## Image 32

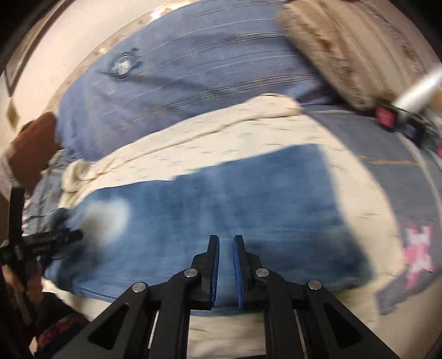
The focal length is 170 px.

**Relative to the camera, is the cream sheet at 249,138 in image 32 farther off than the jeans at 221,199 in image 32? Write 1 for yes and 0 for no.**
1

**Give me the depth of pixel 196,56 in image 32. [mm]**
364 millimetres.

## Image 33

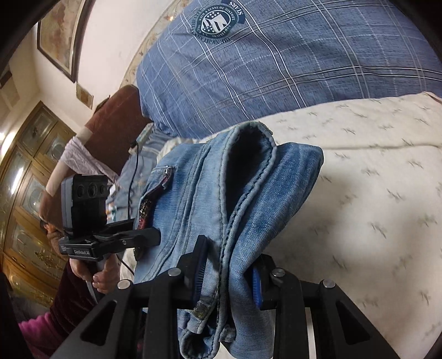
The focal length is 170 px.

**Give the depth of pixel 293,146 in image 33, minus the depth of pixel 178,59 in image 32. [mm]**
-258 millimetres.

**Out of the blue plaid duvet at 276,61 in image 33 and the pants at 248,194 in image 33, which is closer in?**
The pants.

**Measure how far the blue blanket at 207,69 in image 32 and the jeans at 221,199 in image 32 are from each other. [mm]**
402 millimetres.

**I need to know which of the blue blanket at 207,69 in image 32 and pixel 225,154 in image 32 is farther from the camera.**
The blue blanket at 207,69 in image 32.

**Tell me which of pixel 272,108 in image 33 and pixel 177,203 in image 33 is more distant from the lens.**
Pixel 272,108 in image 33.

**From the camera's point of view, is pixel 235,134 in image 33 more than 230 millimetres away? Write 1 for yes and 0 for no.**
0

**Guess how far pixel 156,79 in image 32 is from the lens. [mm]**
403 millimetres.

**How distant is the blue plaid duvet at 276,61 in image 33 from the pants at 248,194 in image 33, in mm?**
332 millimetres.

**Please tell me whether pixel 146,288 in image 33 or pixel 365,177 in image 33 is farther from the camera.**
Pixel 365,177 in image 33.

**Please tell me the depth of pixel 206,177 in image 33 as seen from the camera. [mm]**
127 millimetres.

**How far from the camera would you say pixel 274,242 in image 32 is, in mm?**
143 millimetres.

